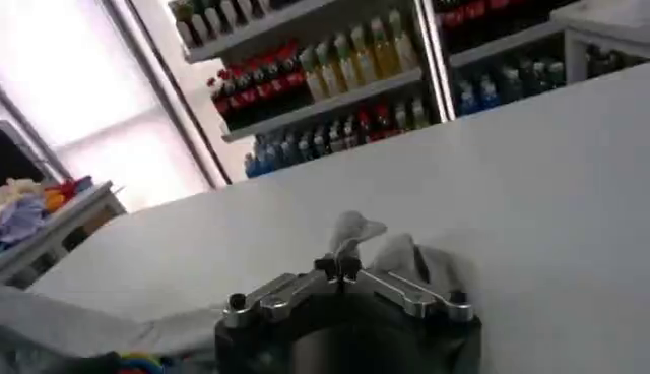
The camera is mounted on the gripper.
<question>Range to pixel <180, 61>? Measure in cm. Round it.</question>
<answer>202cm</answer>
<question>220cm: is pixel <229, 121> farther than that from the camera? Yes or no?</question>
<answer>No</answer>
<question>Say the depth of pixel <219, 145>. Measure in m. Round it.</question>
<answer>2.27m</answer>
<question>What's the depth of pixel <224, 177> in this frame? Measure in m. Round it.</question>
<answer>1.50m</answer>
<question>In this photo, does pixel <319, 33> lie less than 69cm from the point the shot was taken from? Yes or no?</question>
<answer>No</answer>
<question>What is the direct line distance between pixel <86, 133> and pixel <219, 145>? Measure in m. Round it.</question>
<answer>1.04m</answer>
